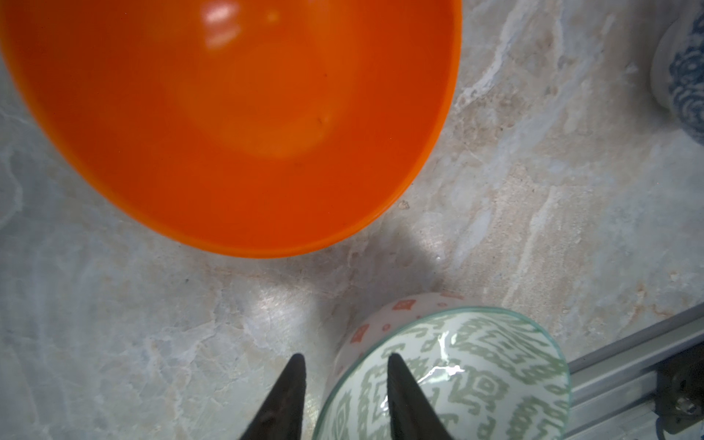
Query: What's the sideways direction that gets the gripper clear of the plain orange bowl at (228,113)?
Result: right
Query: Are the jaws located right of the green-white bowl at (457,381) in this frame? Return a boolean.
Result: False
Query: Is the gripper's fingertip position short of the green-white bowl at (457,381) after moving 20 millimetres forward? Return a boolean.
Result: True
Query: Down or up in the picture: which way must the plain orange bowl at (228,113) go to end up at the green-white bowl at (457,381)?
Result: down
